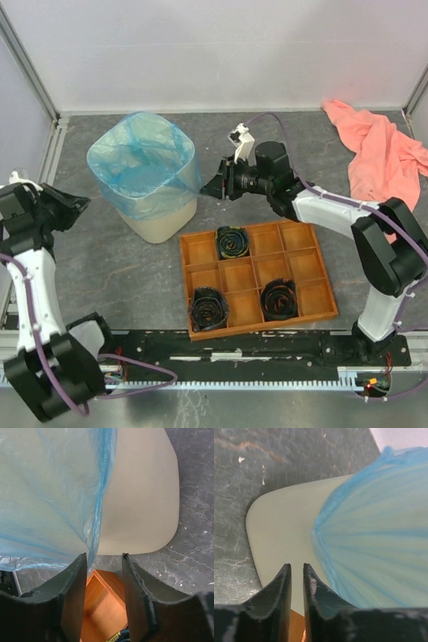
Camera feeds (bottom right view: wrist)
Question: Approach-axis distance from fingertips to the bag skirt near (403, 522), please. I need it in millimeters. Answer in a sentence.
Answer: Along the gripper's pointing direction, the bag skirt near (403, 522) lies ahead of the fingertips by 25 millimeters.

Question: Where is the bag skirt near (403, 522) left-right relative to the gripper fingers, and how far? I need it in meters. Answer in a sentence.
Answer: The side offset from the fingertips to the bag skirt near (403, 522) works out to 0.079 meters right.

